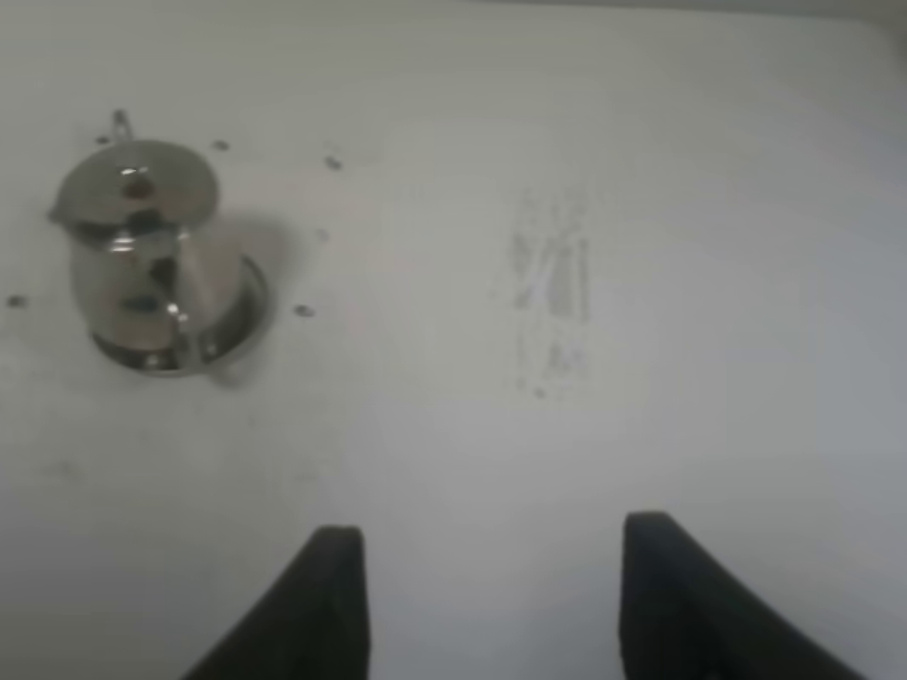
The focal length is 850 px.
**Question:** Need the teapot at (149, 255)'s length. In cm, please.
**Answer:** about 11.8 cm

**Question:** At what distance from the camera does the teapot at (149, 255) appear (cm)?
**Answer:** about 38.9 cm

